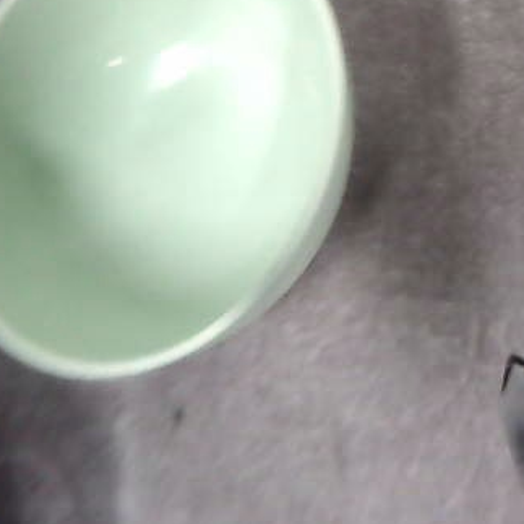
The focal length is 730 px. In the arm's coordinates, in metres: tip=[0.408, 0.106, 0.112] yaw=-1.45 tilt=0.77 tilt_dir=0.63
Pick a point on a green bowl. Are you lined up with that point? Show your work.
Green bowl: pixel (146, 141)
Where the gripper would land if lowered vertically: (384, 402)
Gap right in the picture ≈ -0.082 m
Gap up in the picture ≈ 0.094 m
Picture right, in the arm's axes = (cos(yaw), sin(yaw)) = (cos(-1.45), sin(-1.45)) = (0.121, -0.993)
Picture up, in the arm's axes = (-sin(yaw), cos(yaw)) = (0.993, 0.121)
Move = gap right * picture right + gap up * picture up = -0.082 * (0.121, -0.993) + 0.094 * (0.993, 0.121) = (0.083, 0.093) m
Target = tip + move = (0.408, 0.106) + (0.083, 0.093) = (0.491, 0.199) m
Distance to move = sqrt(0.083^2 + 0.093^2) = 0.125 m
Lined up (within 0.02 m)? 0.125 >= 0.02, so no
